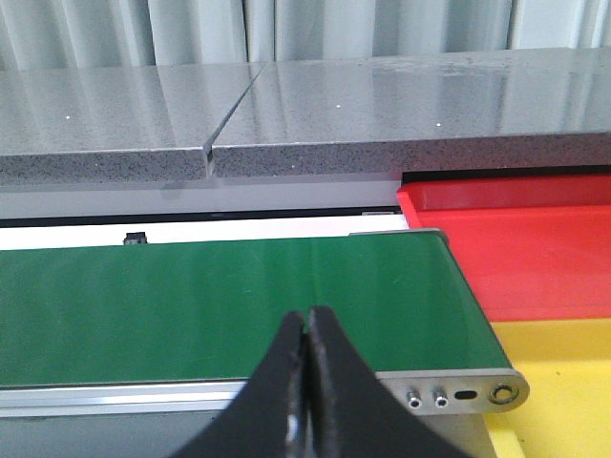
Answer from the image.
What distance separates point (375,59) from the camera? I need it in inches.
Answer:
The distance from the camera to point (375,59) is 39.4 in.
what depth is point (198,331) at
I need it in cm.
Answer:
Measured from the camera, point (198,331) is 28.7 cm away.
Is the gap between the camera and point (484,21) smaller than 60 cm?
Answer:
nope
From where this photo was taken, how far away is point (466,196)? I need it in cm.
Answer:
The distance between the lens and point (466,196) is 54.7 cm.
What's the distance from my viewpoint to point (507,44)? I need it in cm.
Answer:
From the viewpoint of this photo, point (507,44) is 106.1 cm away.
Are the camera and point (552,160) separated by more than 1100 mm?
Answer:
nope
